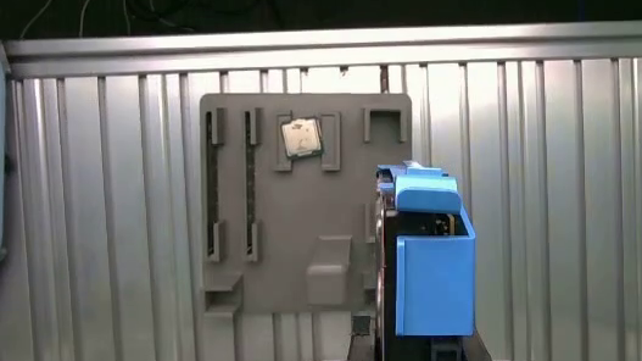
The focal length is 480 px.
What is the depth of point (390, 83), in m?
0.486
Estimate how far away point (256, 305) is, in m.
0.479
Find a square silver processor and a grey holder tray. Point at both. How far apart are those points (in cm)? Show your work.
Square silver processor: at (301, 133), depth ≈ 46.3 cm
Grey holder tray: at (290, 242), depth ≈ 47.8 cm
Difference in the image plane ≈ 10.8 cm
Depth difference = 47.8 − 46.3 = 1.5 cm
Distance = √(difference in the image plane² + depth difference²) = √(10.8² + 1.5²) = 10.9 cm
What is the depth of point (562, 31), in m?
0.491
